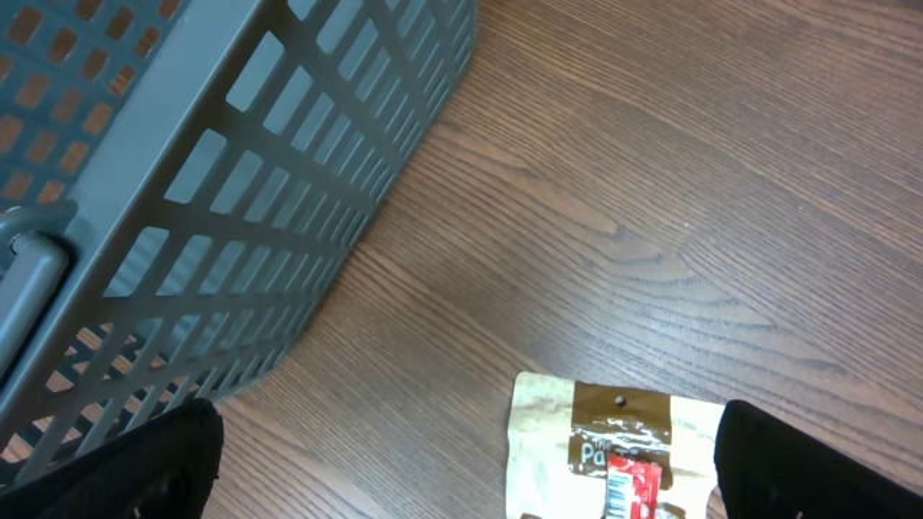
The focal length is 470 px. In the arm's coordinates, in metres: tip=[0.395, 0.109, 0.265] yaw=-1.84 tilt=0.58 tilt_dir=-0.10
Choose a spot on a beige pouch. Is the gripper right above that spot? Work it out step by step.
Beige pouch: pixel (612, 447)
Where the gripper would land: (500, 343)
Gap right in the image: about 0.079 m
Gap up in the image: about -0.069 m
Image right, in the arm's axes = (cos(yaw), sin(yaw)) = (cos(-1.84), sin(-1.84)) = (-0.266, -0.964)
Image up, in the arm's axes = (-sin(yaw), cos(yaw)) = (0.964, -0.266)
Move = gap right * image right + gap up * image up = 0.079 * (-0.266, -0.964) + (-0.069) * (0.964, -0.266) = (-0.088, -0.058) m
Goal = tip + move = (0.395, 0.109) + (-0.088, -0.058) = (0.307, 0.051) m
Length of the move = sqrt((-0.088)^2 + (-0.058)^2) = 0.105 m
Lined up (within 0.02 m)? 0.105 >= 0.02, so no
